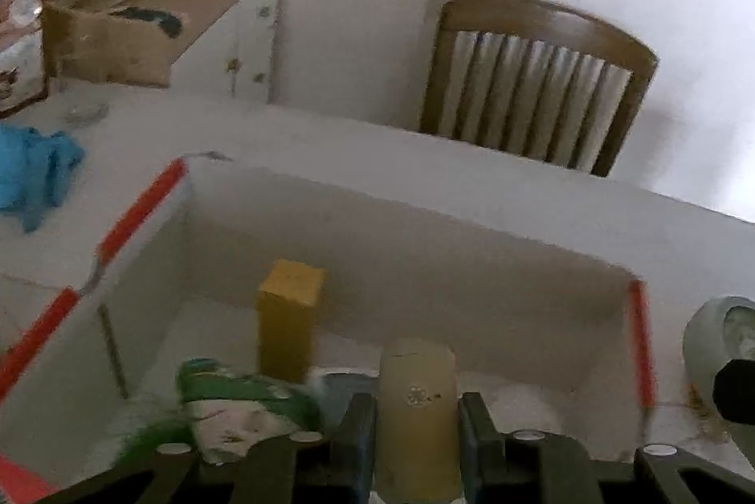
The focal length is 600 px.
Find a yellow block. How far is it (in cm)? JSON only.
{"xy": [288, 319], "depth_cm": 31.9}
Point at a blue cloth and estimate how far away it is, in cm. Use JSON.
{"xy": [13, 171], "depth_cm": 40.1}
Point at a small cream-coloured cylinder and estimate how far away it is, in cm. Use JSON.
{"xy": [419, 419], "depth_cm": 14.1}
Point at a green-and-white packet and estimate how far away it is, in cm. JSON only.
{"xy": [241, 412], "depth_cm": 28.0}
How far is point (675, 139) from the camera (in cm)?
130.5
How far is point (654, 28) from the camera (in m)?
1.14
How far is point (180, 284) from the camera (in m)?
0.37
